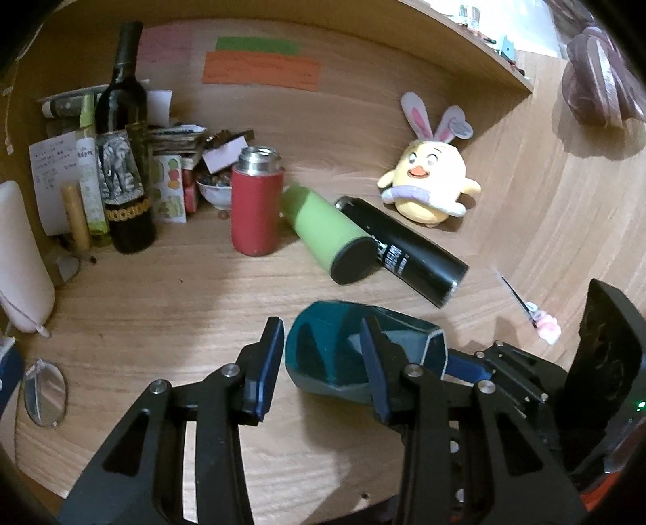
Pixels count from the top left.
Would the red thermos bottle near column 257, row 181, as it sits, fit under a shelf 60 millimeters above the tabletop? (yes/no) no
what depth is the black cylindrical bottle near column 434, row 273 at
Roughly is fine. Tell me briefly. 267 millimeters from the camera.
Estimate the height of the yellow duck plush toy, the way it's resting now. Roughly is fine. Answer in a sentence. I'd say 241 millimeters.
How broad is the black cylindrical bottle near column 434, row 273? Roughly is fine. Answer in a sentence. I'd say 58 millimeters.
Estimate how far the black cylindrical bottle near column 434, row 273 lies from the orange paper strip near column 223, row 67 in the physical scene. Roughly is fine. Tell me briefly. Best guess: 458 millimeters.
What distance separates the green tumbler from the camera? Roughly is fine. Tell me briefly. Roughly 258 millimeters from the viewpoint.
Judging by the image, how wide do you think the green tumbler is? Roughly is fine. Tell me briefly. About 59 millimeters across.
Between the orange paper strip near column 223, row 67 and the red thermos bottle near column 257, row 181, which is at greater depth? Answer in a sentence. That would be the orange paper strip.
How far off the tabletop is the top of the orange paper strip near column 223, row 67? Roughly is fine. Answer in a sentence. It reaches 267 millimeters.
